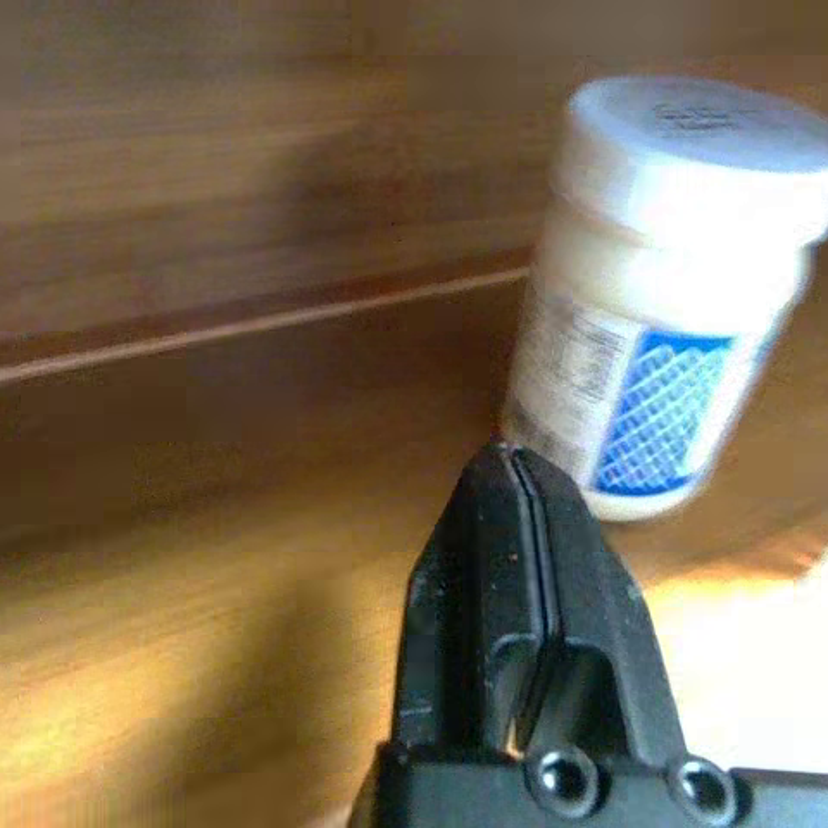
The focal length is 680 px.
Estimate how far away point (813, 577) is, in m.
0.167
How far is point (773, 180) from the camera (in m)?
0.118
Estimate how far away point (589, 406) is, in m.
0.154
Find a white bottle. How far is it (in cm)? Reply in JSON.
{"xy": [697, 188], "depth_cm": 12.0}
